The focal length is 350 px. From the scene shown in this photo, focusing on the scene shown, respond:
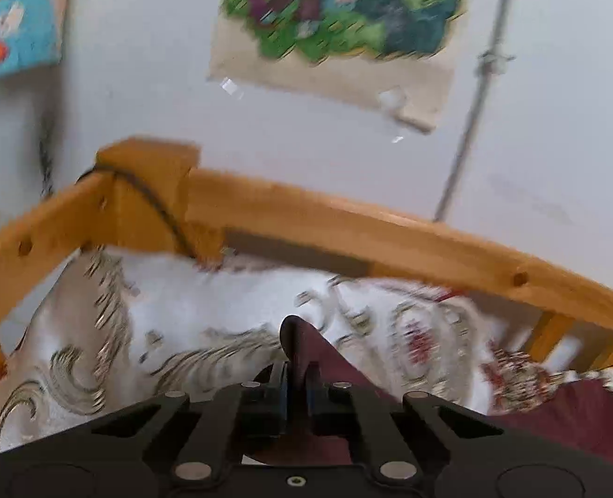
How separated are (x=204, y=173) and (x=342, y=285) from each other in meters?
0.17

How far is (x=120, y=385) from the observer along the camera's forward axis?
16.7 centimetres

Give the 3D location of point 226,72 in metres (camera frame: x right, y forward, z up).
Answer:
(-0.083, 0.333, 0.191)

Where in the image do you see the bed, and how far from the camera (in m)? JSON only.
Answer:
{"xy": [145, 205], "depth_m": 0.312}

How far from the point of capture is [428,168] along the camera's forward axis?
36.6 centimetres

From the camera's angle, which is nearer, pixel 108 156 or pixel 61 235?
pixel 61 235

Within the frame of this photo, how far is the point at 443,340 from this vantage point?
1.028 feet

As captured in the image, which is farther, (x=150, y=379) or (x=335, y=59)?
(x=335, y=59)

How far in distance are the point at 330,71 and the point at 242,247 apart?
0.677 ft

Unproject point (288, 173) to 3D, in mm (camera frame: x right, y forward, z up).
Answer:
(-19, 378, 83)

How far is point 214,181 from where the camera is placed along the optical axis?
13.06 inches

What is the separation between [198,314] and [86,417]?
10.3cm

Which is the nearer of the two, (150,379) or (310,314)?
(150,379)

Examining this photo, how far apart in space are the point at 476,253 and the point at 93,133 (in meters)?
0.47

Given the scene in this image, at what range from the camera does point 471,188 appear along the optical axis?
37.0 cm

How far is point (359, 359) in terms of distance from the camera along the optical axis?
254mm

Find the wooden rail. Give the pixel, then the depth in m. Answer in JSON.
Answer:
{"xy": [339, 225], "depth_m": 0.338}

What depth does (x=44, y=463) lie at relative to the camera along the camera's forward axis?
45 millimetres

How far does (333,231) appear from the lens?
340 mm
